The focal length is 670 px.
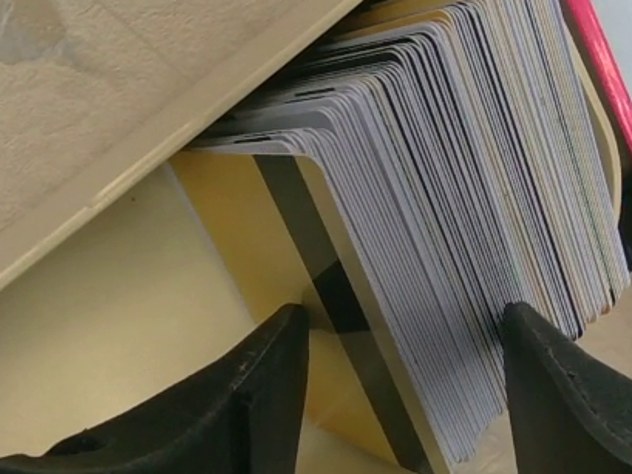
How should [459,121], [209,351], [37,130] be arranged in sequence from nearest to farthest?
[459,121]
[37,130]
[209,351]

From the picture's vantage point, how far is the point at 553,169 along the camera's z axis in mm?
148

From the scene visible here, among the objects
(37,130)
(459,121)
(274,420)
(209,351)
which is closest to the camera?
(274,420)

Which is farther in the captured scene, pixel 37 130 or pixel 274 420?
pixel 37 130

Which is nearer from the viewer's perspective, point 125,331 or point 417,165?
point 417,165

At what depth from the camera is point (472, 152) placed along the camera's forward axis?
0.135 meters

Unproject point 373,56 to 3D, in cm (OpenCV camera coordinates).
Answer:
(1.2, -3.6, 13.5)

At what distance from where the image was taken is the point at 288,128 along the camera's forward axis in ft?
0.423

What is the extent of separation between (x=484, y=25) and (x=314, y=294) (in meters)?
0.067

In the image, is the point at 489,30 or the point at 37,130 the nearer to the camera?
the point at 489,30

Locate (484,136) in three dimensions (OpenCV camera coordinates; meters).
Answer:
(0.035, -0.021, 0.136)

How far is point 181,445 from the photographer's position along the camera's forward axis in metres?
0.075

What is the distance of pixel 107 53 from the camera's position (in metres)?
0.158

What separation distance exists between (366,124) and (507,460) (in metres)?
0.162

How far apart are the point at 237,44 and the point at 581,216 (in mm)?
94

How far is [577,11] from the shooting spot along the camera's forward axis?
0.603 ft

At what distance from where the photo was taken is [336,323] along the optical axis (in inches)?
5.79

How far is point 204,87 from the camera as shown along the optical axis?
0.511 ft

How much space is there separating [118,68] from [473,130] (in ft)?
0.268

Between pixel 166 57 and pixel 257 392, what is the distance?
94mm

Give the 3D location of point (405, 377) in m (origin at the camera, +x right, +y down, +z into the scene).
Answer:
(0.019, 0.029, 0.137)

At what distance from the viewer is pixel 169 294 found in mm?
170

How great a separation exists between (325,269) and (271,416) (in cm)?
3.9
